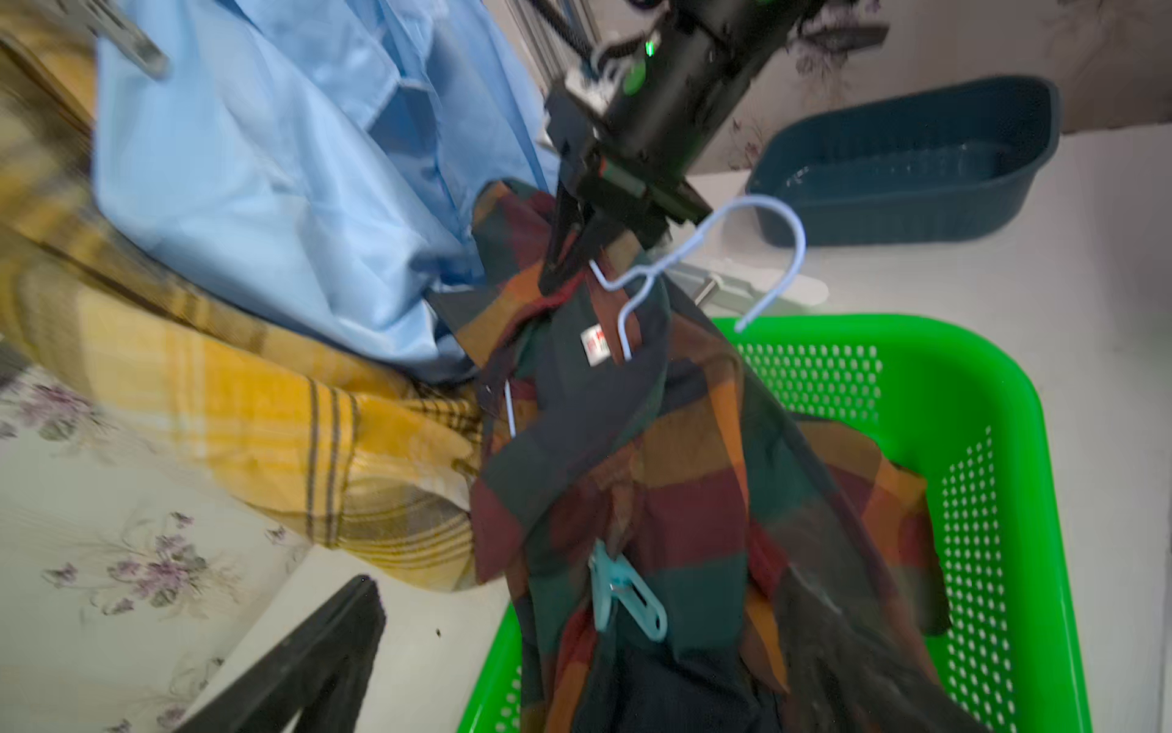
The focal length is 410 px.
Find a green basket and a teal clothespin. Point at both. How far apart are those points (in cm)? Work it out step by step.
Green basket: pixel (909, 377), depth ≈ 27.2 cm
Teal clothespin: pixel (616, 581), depth ≈ 21.2 cm
Gap in the image plane ≈ 22.2 cm
Depth gap = 27.2 - 21.2 = 6.0 cm
Distance = √(gap in the image plane² + depth gap²) = √(22.2² + 6.0²) = 23.0 cm
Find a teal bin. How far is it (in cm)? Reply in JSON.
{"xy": [922, 166], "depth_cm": 45.4}
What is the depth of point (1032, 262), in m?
0.344
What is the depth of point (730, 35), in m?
0.175
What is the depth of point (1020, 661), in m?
0.174
